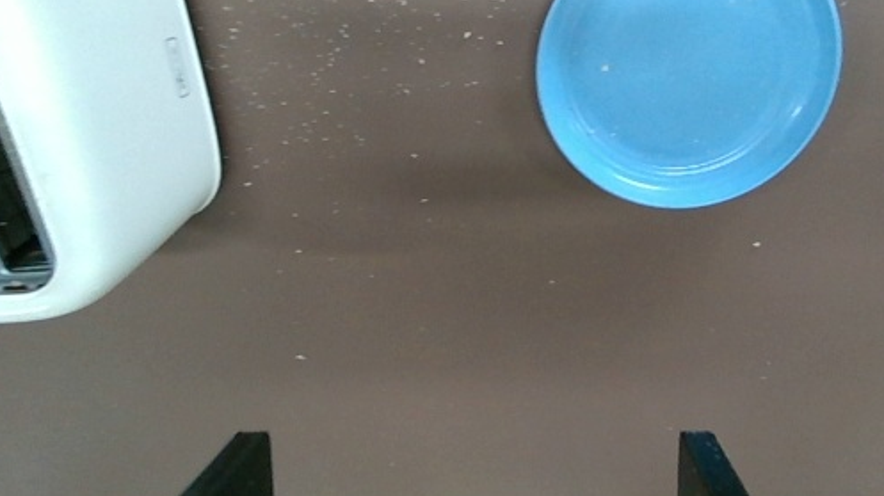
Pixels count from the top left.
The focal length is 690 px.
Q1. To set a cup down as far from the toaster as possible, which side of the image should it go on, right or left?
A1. right

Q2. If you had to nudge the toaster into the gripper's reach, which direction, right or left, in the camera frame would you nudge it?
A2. right

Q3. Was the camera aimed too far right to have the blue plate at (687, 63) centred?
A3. no

